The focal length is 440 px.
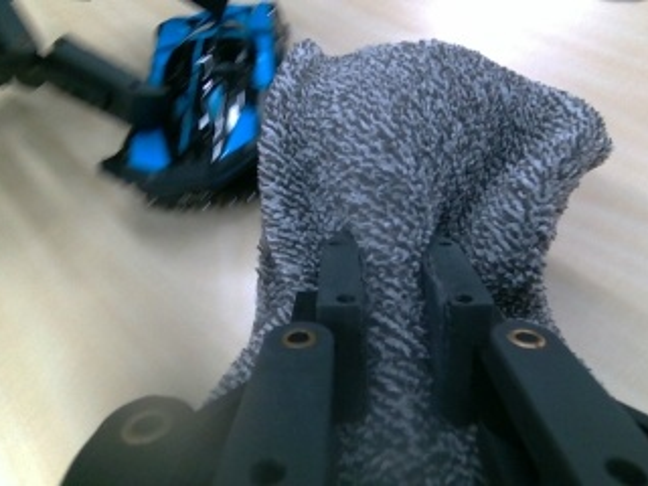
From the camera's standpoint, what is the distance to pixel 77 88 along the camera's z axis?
17.2cm

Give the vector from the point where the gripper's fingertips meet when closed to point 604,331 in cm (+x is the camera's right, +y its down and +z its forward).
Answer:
(7.7, 2.3, 2.7)

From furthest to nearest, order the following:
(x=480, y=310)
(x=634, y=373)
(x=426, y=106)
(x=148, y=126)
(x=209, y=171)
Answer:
(x=148, y=126), (x=209, y=171), (x=634, y=373), (x=426, y=106), (x=480, y=310)

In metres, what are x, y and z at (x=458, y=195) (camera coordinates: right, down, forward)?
(0.027, -0.010, 0.088)

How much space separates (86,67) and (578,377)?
18.3 cm

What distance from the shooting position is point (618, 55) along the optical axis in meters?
0.207

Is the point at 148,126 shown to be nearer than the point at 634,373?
No

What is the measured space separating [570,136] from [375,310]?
5.5 cm

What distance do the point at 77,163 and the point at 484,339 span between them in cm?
22.4

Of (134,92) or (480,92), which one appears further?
(134,92)

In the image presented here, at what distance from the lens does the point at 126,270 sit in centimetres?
18.5

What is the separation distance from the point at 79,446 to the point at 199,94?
138 millimetres

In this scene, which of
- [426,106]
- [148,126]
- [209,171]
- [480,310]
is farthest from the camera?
[148,126]

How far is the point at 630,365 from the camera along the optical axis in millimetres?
132

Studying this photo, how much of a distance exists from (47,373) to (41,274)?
4.6 centimetres

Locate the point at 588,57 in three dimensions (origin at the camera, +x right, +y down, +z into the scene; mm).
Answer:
(131, -92, 209)

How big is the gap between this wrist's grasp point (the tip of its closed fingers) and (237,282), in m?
0.078

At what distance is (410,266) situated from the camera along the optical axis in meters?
0.078

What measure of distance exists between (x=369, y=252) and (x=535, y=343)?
0.032 meters

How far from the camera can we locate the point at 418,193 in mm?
82

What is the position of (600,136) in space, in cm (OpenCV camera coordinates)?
(6.0, -2.3, 9.1)

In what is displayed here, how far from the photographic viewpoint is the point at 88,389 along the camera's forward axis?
159 mm

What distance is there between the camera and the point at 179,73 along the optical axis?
0.197 meters

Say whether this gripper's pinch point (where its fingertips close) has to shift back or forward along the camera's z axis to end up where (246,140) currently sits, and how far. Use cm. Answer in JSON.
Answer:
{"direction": "forward", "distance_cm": 5.8}

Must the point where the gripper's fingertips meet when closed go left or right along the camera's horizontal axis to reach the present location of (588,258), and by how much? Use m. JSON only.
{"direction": "right", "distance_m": 0.080}

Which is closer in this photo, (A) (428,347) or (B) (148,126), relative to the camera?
(A) (428,347)

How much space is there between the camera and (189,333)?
0.539 ft
